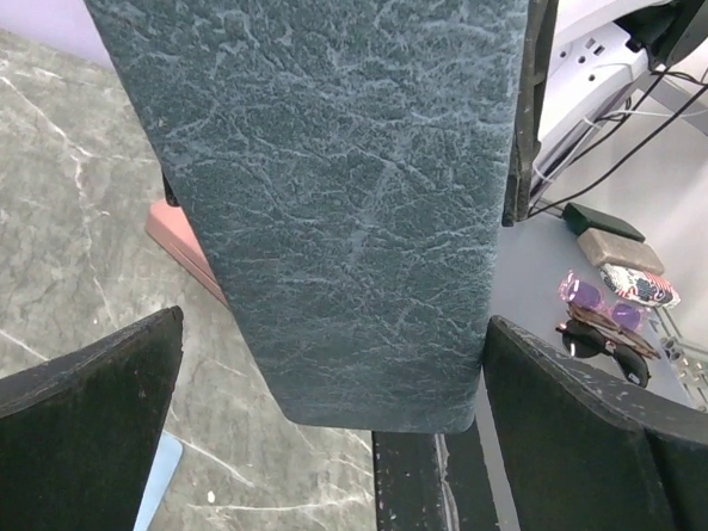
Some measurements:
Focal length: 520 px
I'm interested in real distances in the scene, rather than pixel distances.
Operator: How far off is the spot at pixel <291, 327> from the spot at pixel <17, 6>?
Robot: 28.7 in
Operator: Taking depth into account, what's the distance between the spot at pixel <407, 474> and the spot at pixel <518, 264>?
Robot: 16.3 in
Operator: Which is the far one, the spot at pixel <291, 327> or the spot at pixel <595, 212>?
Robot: the spot at pixel <595, 212>
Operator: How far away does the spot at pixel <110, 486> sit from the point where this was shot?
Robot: 4.2 in
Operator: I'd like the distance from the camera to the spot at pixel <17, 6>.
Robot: 25.0 in
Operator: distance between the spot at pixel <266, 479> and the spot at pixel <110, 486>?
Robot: 12.5 in
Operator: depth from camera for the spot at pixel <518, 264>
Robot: 30.1 in
